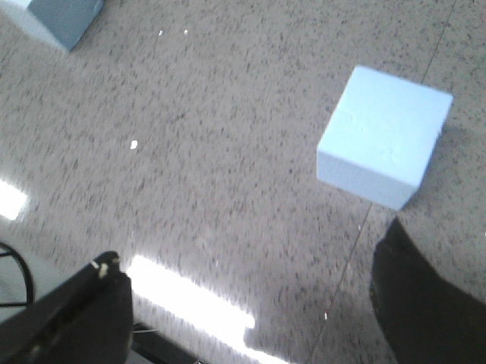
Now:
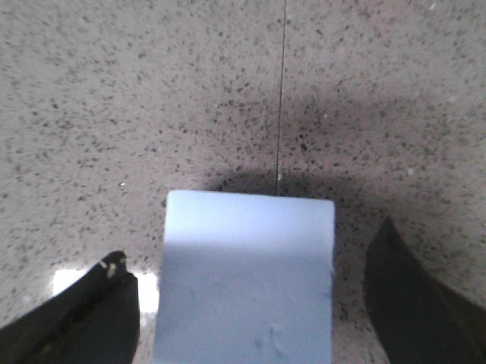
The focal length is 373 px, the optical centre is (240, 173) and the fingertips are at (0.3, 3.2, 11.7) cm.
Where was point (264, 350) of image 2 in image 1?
[384, 158]
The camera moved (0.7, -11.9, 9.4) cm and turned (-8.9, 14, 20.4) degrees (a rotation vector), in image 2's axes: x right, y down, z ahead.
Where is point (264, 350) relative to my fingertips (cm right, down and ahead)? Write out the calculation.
In image 1: (384, 158)
Lens distortion: small
Corrected for the turn = (384, 158) rotated by (8.9, -14, -20.4) degrees = (267, 70)
Shift in y = 70 - 350 = -280 px
Pixels from centre = 70 - 173 = -103 px
Depth = (focal length · move down - pixels from centre · move ahead) / shift = (373 · (-11.9) - (-103) · 9.4) / (-280) = (-4438.7 - (-968.2)) / (-280) = -3470.5 / (-280) = 12.4 cm
Right of the camera = (x - centre x) · depth / focal length = (264 - 240) · 12.4 / 373 = 0.8 cm
Down from the camera = (y - centre y) · depth / focal length = (350 - 173) · 12.4 / 373 = 5.9 cm
From the fingertips = (right, down, depth) - fingertips = (0.8, 5.9, 12.4) - (0.3, 3.2, 11.7) = (0.5, 2.7, 0.7) cm
Would closing now pinch that exact spot? no
